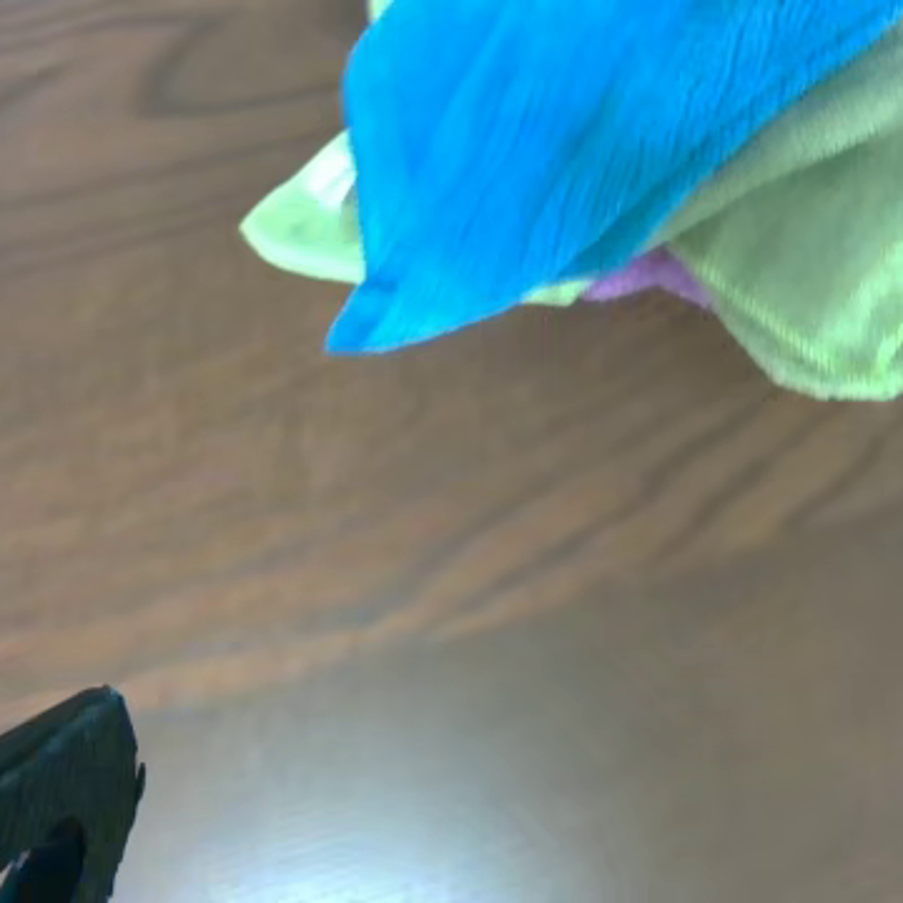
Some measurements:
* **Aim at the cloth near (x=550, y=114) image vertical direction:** up
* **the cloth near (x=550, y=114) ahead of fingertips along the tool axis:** 0.197 m
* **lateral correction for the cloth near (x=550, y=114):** right
